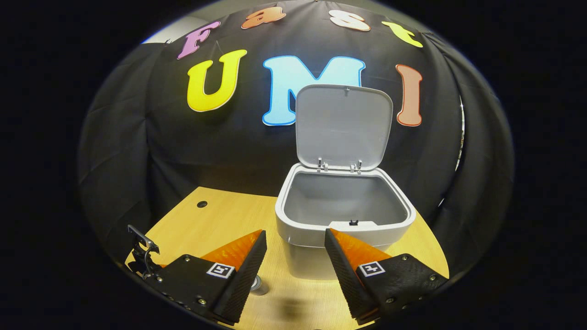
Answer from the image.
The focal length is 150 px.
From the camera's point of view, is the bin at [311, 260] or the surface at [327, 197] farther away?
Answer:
My answer is the surface at [327, 197].
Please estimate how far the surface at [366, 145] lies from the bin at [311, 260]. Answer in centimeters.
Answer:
That's roughly 25.7 cm.
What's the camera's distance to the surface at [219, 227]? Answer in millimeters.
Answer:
438 mm or so.
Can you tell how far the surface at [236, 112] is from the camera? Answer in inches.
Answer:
It's roughly 18.2 in from the lens.
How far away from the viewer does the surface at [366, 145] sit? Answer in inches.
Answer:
10.5 in.
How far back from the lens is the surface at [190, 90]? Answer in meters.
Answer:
0.415 m, roughly.
